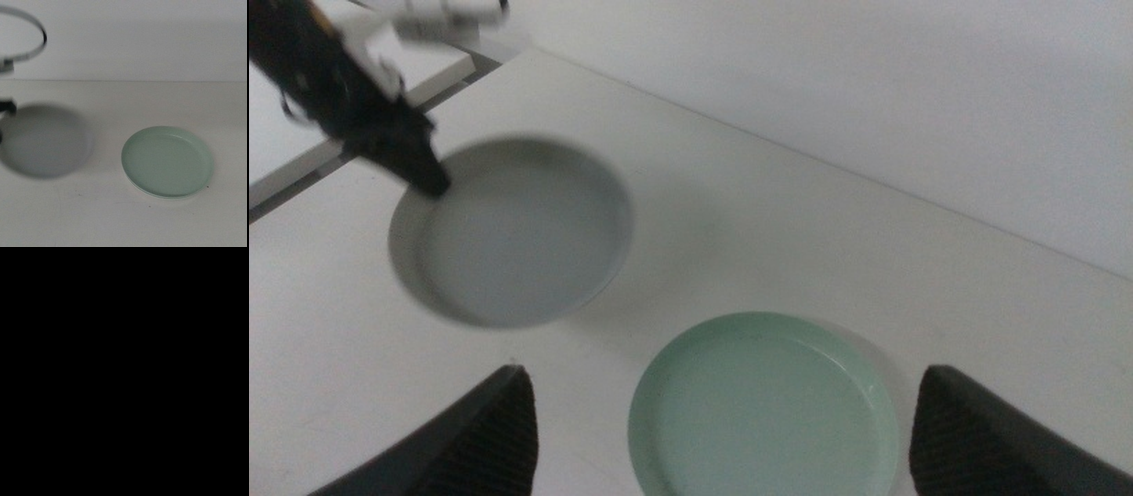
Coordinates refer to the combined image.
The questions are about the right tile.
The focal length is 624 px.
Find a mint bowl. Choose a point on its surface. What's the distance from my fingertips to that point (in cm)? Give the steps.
Where the fingertips would meet: at (725, 413), depth ≈ 11.9 cm
Mint bowl: at (763, 405), depth ≈ 46.5 cm
Ahead = object depth − fingertip depth = 46.5 − 11.9 = 34.6 cm
Right of the fingertips ≈ 4.7 cm
Down from the fingertips ≈ 8.7 cm
Straight-line distance = √(ahead² + right² + down²) = √(34.6² + 4.7² + 8.7²) = 36.0 cm
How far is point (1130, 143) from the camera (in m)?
0.449
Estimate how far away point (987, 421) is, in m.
0.092
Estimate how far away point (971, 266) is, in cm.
54.5
